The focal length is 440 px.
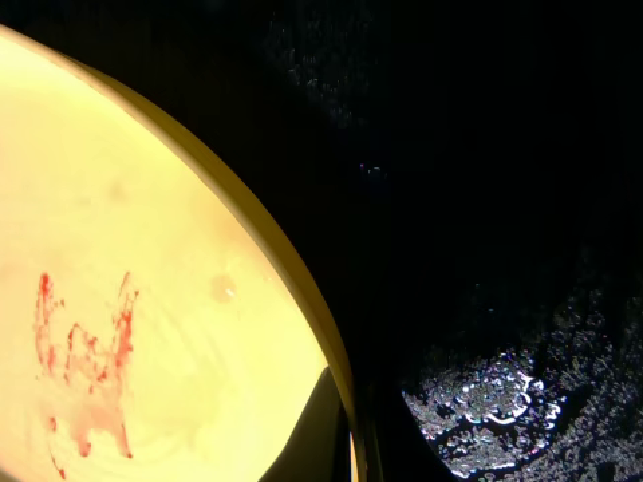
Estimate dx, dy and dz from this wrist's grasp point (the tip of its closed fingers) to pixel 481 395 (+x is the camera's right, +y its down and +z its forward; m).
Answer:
(0.031, 0.000, 0.001)

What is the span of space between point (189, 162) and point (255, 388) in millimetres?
56

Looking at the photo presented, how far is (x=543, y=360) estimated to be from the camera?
88 mm

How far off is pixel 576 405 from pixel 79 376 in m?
0.13

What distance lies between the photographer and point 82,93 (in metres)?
0.09

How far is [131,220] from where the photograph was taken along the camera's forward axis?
99 mm

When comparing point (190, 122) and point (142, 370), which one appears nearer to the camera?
point (190, 122)

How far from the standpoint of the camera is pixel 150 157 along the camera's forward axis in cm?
9.1

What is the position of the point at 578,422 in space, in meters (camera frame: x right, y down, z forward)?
(0.055, 0.039, 0.090)

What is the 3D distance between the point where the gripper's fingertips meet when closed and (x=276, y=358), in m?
0.02

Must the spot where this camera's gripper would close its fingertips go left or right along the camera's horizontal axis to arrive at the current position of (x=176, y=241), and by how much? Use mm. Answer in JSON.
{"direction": "left", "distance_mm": 37}

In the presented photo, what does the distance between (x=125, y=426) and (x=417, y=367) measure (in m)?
0.09

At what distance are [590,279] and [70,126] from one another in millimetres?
111

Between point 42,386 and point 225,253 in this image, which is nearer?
point 225,253

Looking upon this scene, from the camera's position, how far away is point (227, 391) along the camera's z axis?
0.11 m

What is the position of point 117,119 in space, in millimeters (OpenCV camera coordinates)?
(-42, -25, 91)

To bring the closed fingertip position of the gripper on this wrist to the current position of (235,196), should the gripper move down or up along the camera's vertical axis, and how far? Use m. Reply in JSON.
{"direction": "up", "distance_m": 0.044}

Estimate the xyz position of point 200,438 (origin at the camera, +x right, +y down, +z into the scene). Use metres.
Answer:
(-0.033, 0.053, 0.119)

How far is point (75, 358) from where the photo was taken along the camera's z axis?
4.83 inches

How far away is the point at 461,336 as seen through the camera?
9.2cm

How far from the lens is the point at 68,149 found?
0.10 meters

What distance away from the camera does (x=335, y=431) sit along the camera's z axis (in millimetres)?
67

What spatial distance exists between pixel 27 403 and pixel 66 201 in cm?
7.5

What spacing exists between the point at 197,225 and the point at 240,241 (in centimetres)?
1.0
